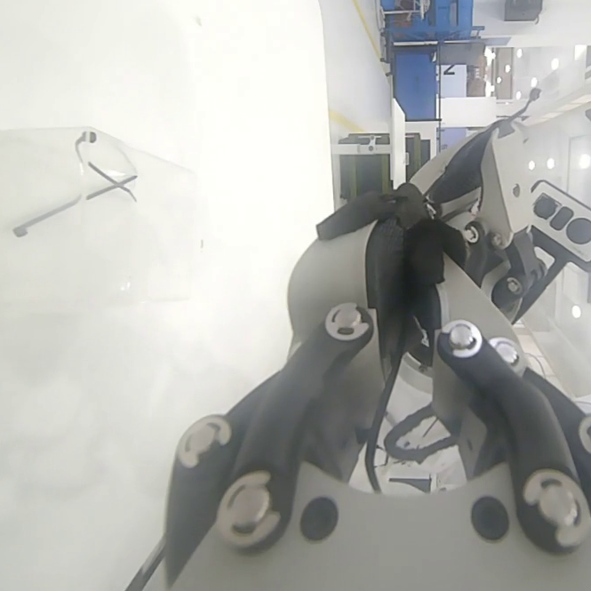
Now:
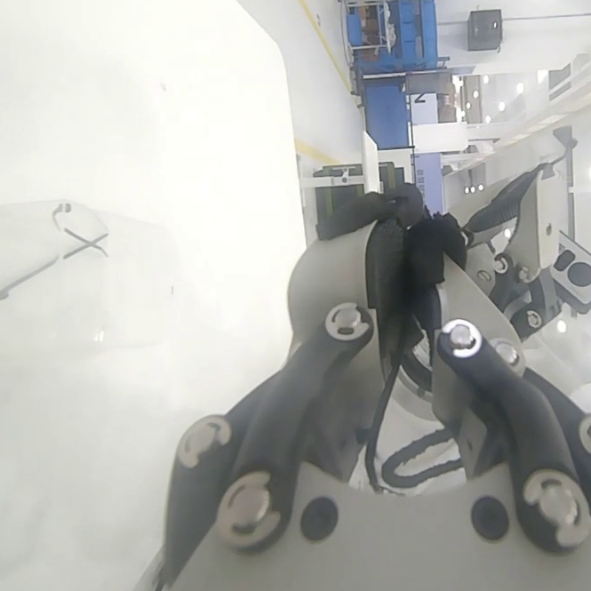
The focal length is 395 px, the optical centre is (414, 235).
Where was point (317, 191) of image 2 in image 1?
[342, 159]
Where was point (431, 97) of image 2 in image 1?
[461, 69]
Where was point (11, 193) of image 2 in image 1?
[31, 118]
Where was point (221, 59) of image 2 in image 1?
out of view
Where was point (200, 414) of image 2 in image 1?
[225, 374]
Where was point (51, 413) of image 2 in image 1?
[74, 365]
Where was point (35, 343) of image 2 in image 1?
[57, 288]
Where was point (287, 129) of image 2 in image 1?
[320, 86]
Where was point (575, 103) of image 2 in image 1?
out of view
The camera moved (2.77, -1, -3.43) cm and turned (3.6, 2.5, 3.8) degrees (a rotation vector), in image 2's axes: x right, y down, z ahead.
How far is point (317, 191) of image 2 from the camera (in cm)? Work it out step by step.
Same point in image 1: (342, 159)
Lens distortion: small
Corrected for the turn = (342, 159) rotated by (-3.6, -2.5, -3.8) degrees = (321, 189)
Shift in x = 321 - 317 = 4 px, too small to triangulate
Depth by eye ≈ 267.8 cm
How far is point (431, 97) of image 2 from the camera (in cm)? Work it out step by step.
Same point in image 1: (461, 69)
Lens distortion: small
Corrected for the turn = (461, 69) rotated by (-3.6, -2.5, -3.8) degrees = (433, 96)
Shift in x = 433 - 431 = 2 px, too small to triangulate
Depth by eye ≈ 598.2 cm
